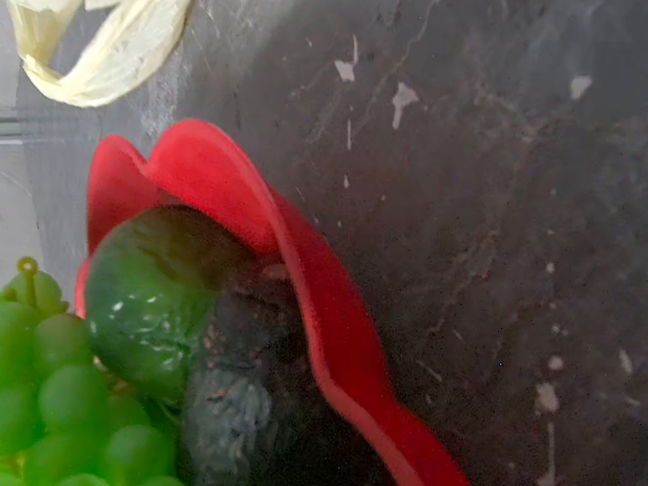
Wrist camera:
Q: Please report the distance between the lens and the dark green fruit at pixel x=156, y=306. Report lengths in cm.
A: 15.0
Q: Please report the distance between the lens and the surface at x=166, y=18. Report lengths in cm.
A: 22.2
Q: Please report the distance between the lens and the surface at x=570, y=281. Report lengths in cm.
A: 10.8
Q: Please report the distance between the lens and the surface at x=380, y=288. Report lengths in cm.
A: 15.5
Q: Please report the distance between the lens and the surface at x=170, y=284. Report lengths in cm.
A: 15.1
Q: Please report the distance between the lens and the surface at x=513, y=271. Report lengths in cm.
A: 11.8
